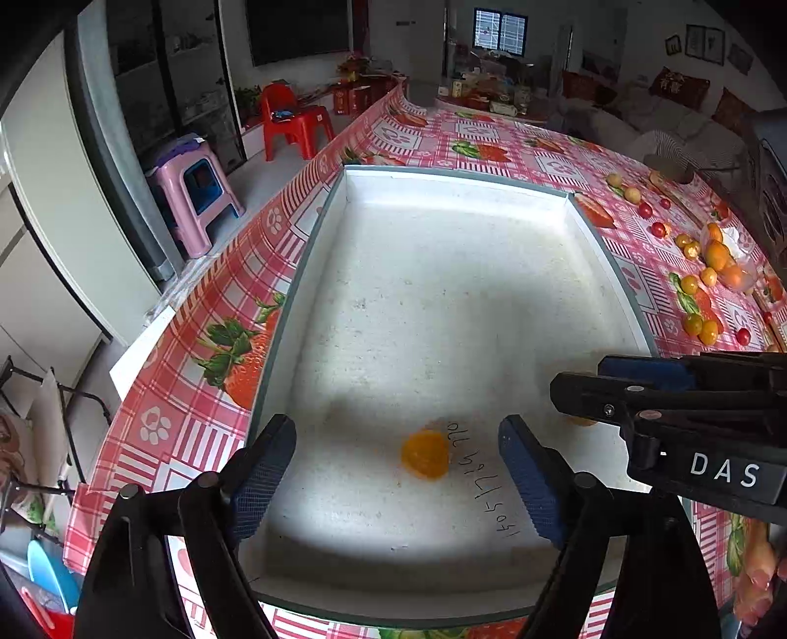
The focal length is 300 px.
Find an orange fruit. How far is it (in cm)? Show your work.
Position in the image: (425, 453)
Opposite edges: (400, 453), (449, 455)
Apparent size = sqrt((449 - 400)^2 + (455 - 453)^2) = 49 px
Actual size ≈ 2.1 cm
Depth = focal length * actual size / apparent size = 300 * 2.1 / 49 = 12.9 cm
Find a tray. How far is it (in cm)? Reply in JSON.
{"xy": [315, 275], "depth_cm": 17.6}
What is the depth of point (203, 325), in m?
0.139
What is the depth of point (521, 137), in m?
0.435
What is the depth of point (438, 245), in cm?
22.1
